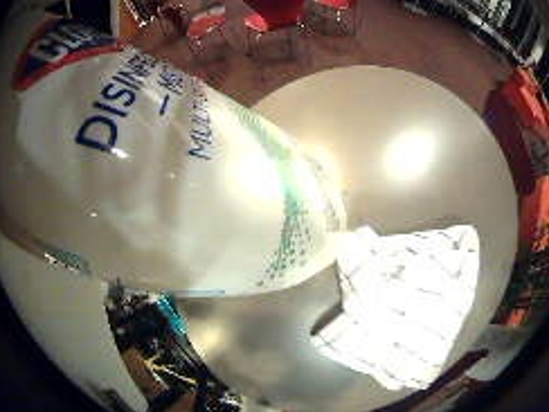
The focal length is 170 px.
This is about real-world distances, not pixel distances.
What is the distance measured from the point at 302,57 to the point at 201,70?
1.228m

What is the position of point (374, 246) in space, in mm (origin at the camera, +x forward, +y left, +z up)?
(233, -144, -68)

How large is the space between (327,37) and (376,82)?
79.24 inches

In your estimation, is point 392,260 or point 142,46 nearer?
point 392,260

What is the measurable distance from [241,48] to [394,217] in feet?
7.722

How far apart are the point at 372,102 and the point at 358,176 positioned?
0.188 meters

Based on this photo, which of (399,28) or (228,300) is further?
(399,28)

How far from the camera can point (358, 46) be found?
123.2cm

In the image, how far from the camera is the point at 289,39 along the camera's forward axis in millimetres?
1379

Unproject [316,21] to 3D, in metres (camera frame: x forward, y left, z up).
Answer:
(1.382, -0.591, 2.497)

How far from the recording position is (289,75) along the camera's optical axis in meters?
1.323

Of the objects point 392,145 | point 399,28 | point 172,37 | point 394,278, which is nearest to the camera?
point 394,278

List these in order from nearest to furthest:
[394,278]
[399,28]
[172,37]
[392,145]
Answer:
[394,278] → [392,145] → [399,28] → [172,37]

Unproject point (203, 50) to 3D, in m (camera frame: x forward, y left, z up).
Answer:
(1.539, 1.024, 1.993)

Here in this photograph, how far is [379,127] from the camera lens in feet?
0.957

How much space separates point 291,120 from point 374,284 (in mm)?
336

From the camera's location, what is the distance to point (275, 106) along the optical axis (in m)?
0.330

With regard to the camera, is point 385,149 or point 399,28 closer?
point 385,149

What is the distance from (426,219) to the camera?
0.850 ft

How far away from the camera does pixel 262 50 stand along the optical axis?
1412 mm

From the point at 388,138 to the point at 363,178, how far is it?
111 millimetres

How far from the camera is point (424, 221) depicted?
0.851 ft

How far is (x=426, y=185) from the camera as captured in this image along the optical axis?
265mm
